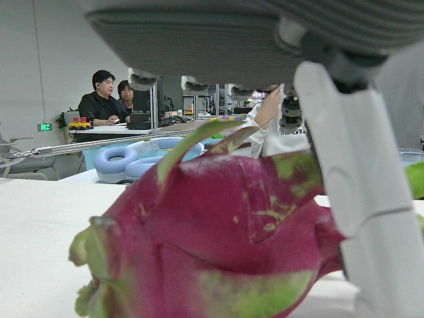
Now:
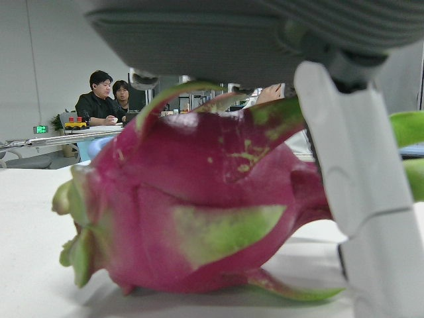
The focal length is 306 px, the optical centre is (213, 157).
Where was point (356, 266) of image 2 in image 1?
on the gripper
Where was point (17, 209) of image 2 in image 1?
[24, 230]
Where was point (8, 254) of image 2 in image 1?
[15, 287]
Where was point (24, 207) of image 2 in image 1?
[31, 227]
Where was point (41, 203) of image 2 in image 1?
[48, 224]
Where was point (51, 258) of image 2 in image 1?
[59, 294]
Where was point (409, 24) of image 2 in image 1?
on the gripper
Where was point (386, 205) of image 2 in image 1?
on the gripper
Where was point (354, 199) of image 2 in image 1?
on the gripper
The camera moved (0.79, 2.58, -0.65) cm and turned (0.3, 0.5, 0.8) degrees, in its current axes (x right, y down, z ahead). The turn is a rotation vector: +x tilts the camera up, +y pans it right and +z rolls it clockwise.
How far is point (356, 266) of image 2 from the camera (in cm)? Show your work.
In image 1: it moves with the camera, so can't triangulate
Depth by eye ~ 6.6 cm
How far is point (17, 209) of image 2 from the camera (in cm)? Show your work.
In image 1: (24, 230)
Lens distortion: small
With the camera's turn undone = (24, 230) rotated by (-0.3, -0.5, -0.8) degrees = (21, 235)
Shift in y = 235 - 209 = 26 px
Pixels from centre = 235 - 157 = 78 px
Depth = (focal length * move down - pixels from centre * move ahead) / shift = (306 * 2.58 - 78 * (-0.65)) / 26 = (789.48 - (-50.7)) / 26 = 840.18 / 26 = 32.3 cm
